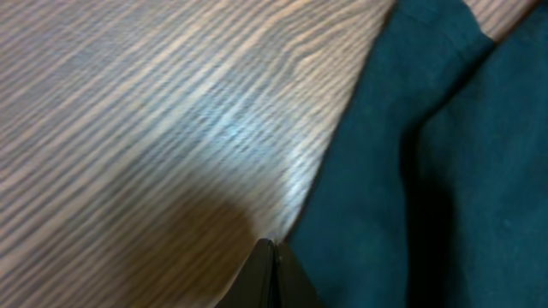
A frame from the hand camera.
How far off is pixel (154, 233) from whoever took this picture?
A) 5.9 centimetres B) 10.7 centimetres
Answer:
B
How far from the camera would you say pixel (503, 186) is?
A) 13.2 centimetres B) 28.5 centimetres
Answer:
A
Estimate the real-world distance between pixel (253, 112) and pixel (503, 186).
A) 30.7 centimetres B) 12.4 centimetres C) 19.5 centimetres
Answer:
B
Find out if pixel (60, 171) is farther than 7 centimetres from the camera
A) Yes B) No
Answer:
A
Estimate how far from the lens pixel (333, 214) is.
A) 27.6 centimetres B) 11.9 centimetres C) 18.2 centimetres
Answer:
B
